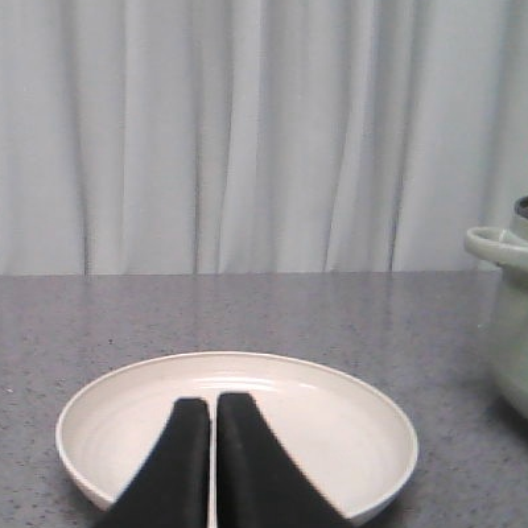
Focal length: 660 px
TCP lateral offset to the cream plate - 8 cm right
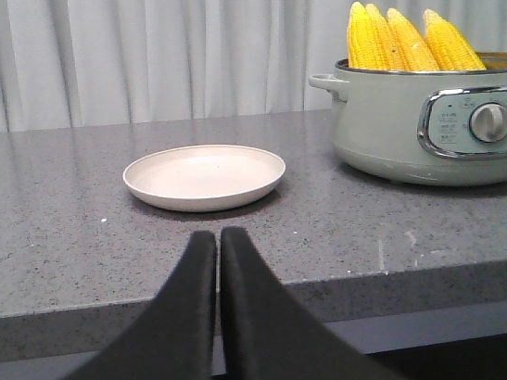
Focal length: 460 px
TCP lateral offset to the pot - 22 cm right
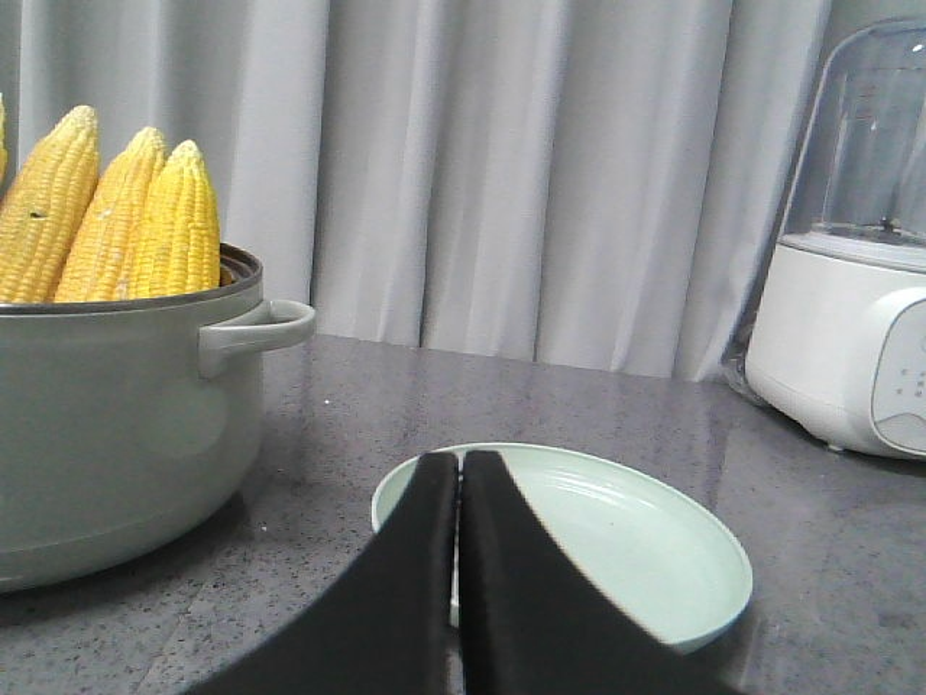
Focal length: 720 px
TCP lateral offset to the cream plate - 11 cm right
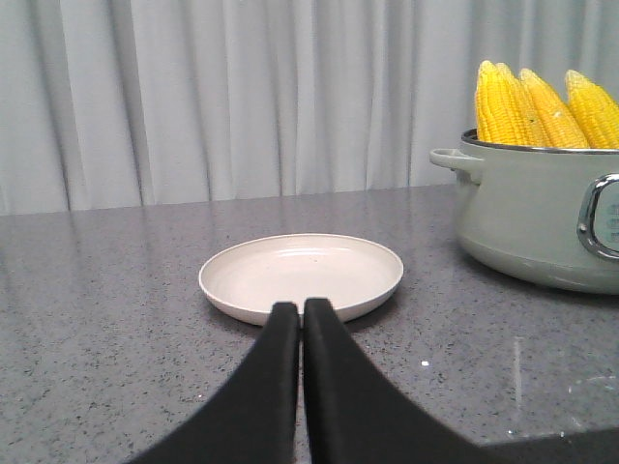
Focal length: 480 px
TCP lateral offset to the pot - 21 cm right
